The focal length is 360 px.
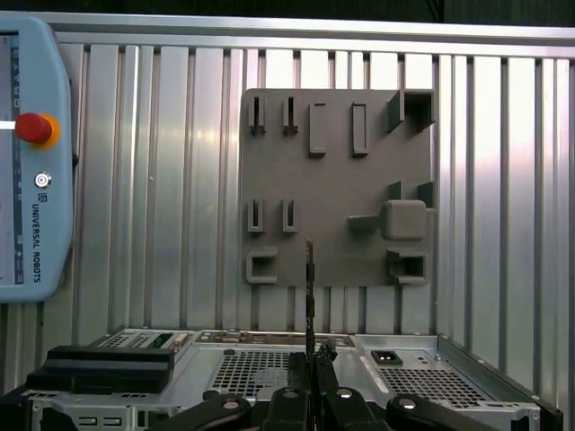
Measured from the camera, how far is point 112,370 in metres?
0.248

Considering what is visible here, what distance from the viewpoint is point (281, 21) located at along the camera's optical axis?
1.311 feet

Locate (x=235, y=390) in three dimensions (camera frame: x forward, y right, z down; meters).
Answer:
(0.246, -0.035, 0.118)

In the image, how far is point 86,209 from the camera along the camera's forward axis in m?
0.392

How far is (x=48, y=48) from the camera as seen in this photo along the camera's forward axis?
0.361 m

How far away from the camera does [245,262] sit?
1.279ft

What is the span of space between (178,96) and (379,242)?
0.906 feet

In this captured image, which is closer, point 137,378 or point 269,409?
point 269,409

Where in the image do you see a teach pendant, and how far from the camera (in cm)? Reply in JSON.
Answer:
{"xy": [27, 162], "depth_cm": 35.7}

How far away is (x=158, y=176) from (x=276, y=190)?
0.431ft

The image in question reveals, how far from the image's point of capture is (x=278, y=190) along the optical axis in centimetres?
38.9

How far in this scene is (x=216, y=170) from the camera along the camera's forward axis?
394 mm

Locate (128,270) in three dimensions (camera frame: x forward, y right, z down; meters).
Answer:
(0.391, -0.173, 0.056)

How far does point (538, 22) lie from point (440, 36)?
3.952 feet

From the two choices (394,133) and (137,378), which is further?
(394,133)

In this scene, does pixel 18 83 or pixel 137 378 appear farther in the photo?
pixel 18 83

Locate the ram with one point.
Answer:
(310, 287)

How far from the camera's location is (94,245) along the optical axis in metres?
0.391

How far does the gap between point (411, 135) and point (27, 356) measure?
1.592 ft
